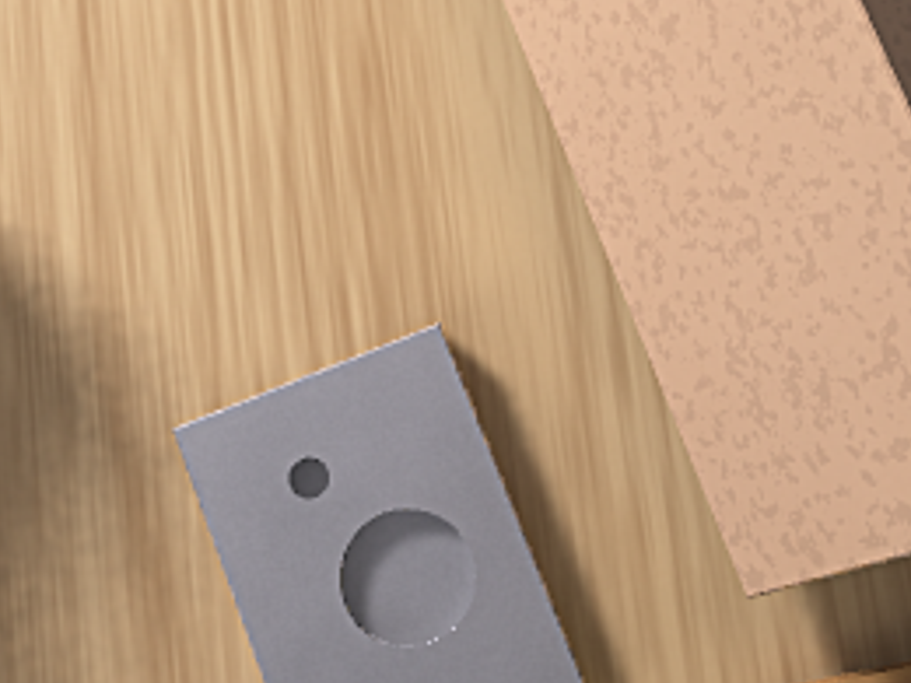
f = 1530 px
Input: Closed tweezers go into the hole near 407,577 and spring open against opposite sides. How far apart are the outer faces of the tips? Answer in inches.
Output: 0.9
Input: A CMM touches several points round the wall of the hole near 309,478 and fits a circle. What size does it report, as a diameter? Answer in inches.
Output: 0.3
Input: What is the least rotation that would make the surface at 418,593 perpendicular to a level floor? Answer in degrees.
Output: 90
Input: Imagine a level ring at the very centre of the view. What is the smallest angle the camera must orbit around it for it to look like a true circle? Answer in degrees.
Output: 9
